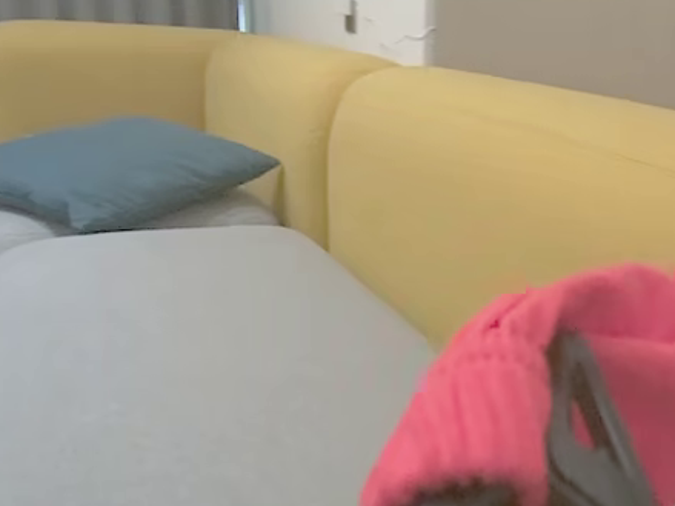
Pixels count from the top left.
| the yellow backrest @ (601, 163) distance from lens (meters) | 0.772 |
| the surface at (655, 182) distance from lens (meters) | 0.688 |
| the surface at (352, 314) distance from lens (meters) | 1.115 |
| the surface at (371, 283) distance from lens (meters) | 1.382 |
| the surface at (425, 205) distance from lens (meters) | 1.143 |
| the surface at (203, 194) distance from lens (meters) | 1.684 |
